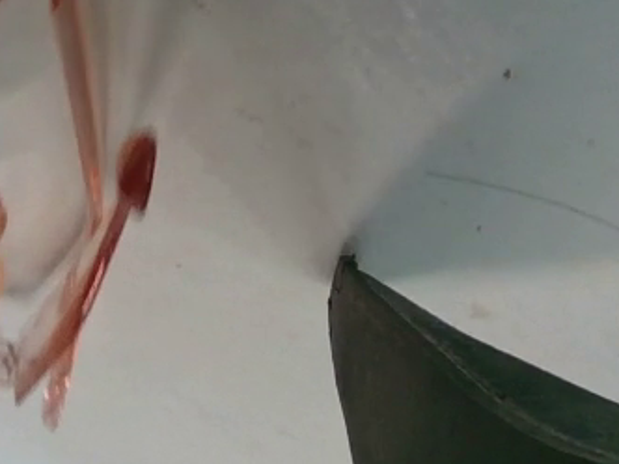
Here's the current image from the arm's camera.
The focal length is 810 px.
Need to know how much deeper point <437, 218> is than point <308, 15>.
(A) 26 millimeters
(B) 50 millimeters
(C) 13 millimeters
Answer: (A) 26 millimeters
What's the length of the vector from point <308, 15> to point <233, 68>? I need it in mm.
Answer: 16 millimeters
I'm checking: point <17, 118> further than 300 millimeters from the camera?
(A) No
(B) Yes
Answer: (A) No
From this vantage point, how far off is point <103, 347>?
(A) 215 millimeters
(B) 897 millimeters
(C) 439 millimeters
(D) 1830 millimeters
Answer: (A) 215 millimeters
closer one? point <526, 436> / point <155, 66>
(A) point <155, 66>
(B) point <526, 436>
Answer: (B) point <526, 436>
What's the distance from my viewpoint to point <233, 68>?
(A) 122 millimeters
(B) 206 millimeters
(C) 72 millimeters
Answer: (A) 122 millimeters
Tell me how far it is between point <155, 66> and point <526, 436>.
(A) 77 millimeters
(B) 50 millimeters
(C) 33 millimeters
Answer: (A) 77 millimeters
